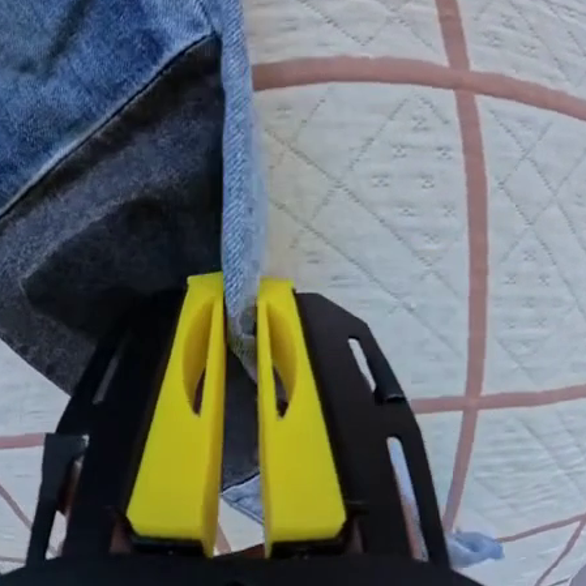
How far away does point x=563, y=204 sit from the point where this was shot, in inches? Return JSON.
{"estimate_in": 6.1}
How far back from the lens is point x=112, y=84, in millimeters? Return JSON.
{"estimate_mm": 124}
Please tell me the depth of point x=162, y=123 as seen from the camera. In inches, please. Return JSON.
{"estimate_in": 5.2}
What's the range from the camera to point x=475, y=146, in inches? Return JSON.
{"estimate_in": 5.8}
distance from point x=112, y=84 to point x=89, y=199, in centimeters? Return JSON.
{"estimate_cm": 4.9}
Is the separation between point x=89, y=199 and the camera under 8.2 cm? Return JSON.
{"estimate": false}
